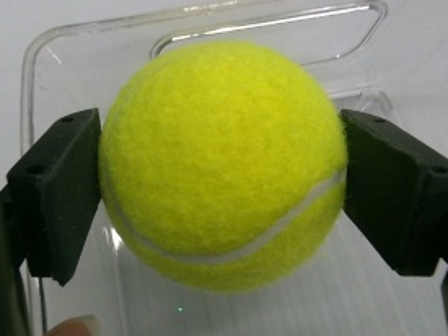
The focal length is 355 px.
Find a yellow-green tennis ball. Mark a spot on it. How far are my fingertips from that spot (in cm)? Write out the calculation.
Where the fingertips would meet: at (211, 149), depth ≈ 10.8 cm
Yellow-green tennis ball: at (220, 165), depth ≈ 6.4 cm
Ahead = object depth − fingertip depth = 6.4 − 10.8 = -4.4 cm
Right of the fingertips ≈ 0.0 cm
Down from the fingertips ≈ 0.5 cm
Distance = √(ahead² + right² + down²) = √((-4.4)² + 0.0² + 0.5²) = 4.4 cm
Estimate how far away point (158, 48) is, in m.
0.119
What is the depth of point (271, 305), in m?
0.146
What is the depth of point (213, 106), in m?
0.067
